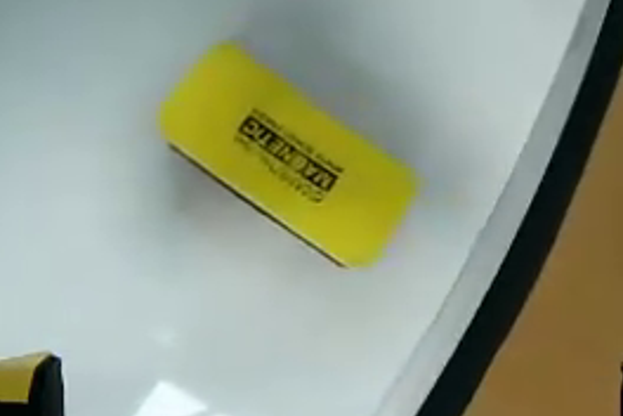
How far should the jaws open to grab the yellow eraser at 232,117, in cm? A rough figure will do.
about 5 cm
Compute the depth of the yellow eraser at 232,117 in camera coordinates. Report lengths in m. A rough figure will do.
about 0.20 m
